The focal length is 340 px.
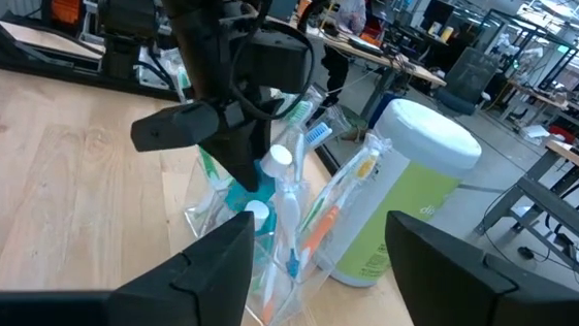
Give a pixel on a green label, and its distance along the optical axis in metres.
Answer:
(409, 186), 0.332 metres

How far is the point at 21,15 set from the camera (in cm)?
211.5

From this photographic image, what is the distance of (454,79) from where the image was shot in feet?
12.38

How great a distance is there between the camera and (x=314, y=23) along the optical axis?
7.635 feet

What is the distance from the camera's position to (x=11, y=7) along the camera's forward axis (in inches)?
82.77

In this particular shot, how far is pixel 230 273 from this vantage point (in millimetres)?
77

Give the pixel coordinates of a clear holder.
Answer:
(278,288)

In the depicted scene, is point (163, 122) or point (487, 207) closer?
point (163, 122)

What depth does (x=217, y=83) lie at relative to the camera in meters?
0.26

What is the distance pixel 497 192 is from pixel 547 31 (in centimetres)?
309.9

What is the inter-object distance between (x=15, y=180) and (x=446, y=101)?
13.288 feet

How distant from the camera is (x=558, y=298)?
0.181 ft

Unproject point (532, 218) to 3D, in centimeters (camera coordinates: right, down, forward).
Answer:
(192.0, 43.8, 262.8)

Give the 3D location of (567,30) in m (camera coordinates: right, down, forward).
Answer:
(3.933, -1.880, 4.737)

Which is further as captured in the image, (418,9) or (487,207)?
(418,9)

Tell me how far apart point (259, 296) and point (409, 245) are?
27.5 centimetres

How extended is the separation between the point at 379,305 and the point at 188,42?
357 millimetres

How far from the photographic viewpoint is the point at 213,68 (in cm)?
25.3

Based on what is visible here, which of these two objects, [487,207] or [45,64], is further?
[487,207]
